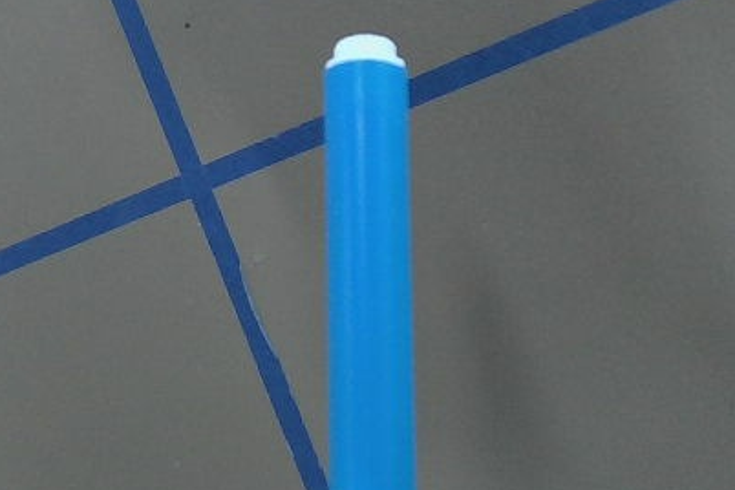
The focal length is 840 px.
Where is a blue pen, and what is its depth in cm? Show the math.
Location: (366, 83)
Edge pixels: (330, 319), (411, 317)
Size in pixels = √((411 − 330)² + (319 − 317)²) = 81 px
True size ≈ 1.4 cm
Distance from the camera = focal length × true size ÷ size in pixels = 840 × 1.4 ÷ 81 = 14.5 cm
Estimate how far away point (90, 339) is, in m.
0.354
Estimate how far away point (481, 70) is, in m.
0.298
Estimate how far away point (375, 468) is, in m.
0.141
